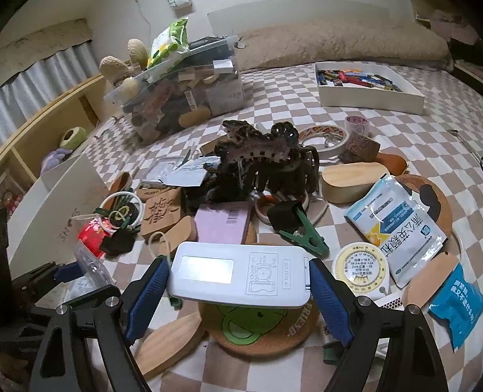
### Tell me how far into the scene pixel x=129, y=245 sits, measured from the camera. Measure in centimeters. Roughly is fine. Leave out the unit.
24

### How far is the bed at x=284, y=90 from me, looking through this camera (centimeters)? Roughly is fine. Leave out the unit.
50

### Compute the depth of pixel x=95, y=134 in camera coordinates. Measure in centimeters. Roughly is fine. Leave out the unit.
73

### Let me know whether pixel x=86, y=207 is farther from the camera than 40 cm. Reply YES or NO.
NO.

### Depth of pixel x=385, y=131 minus depth of pixel x=341, y=249 (centimeters)? Roughly is fine. Leave out the unit.
12

### i need the depth for pixel x=204, y=64
Measure in centimeters. Roughly is fine. Leave out the unit.
40

